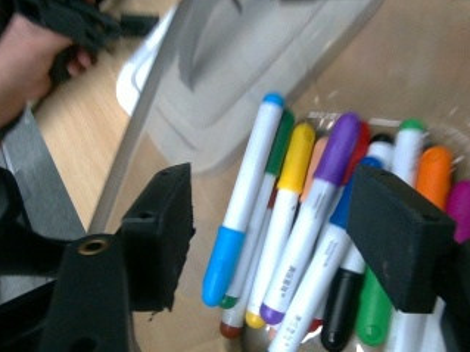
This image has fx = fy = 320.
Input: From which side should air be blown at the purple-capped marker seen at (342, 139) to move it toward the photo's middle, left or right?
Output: right
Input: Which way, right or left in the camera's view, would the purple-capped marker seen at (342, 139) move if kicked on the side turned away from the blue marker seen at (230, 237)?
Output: left
